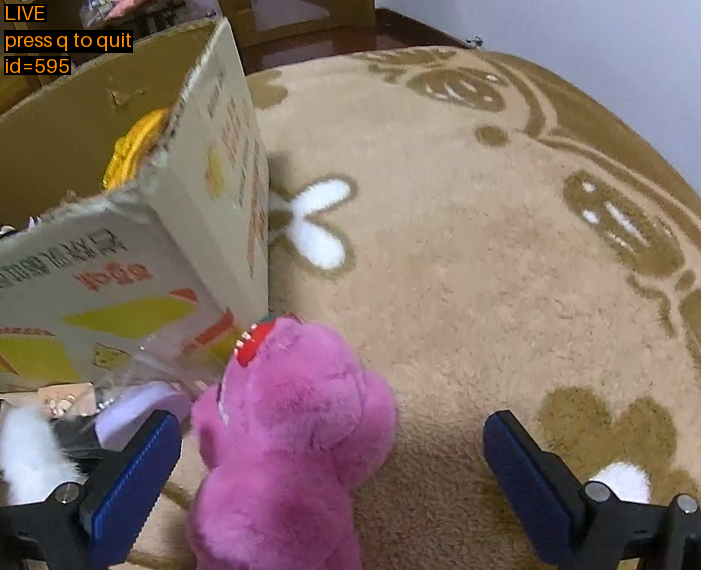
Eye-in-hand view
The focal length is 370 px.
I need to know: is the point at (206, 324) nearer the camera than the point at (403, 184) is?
Yes.
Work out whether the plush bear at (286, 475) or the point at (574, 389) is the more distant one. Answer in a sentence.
It would be the point at (574, 389).
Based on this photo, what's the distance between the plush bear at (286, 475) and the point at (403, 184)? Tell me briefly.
Approximately 17.1 centimetres.
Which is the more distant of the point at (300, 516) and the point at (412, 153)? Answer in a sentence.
The point at (412, 153) is deeper.
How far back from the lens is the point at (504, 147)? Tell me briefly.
22.8 centimetres, roughly.
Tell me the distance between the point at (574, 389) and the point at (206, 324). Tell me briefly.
Somewhere around 15.9 centimetres.
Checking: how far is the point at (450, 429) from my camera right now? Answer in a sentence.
The point at (450, 429) sits about 14.0 centimetres away.
